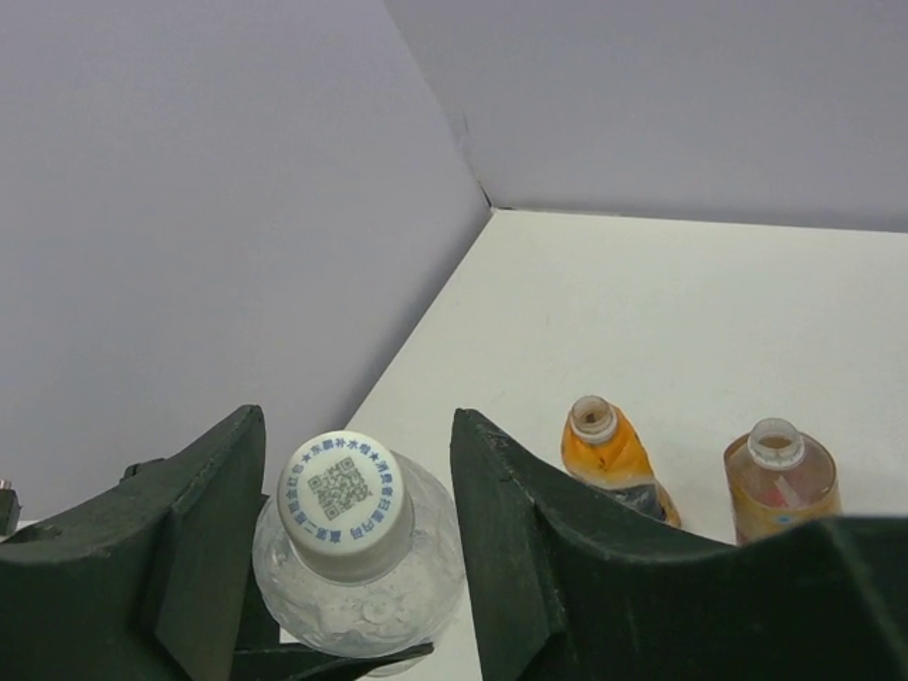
To approach the small pale bottle near (781,467) from the side away from the orange bottle near (605,457), do I come in from the right or left, in the camera view? Answer: right
If sunlight bounced off a mirror at the small pale bottle near (781,467) and landed on the white cap near (345,511), which way in the frame would the reflected light travel, right or left? Answer: left
Which of the orange bottle near (605,457) or the white cap near (345,511) would come nearer the other if slid leftward in the camera's view? Answer: the orange bottle
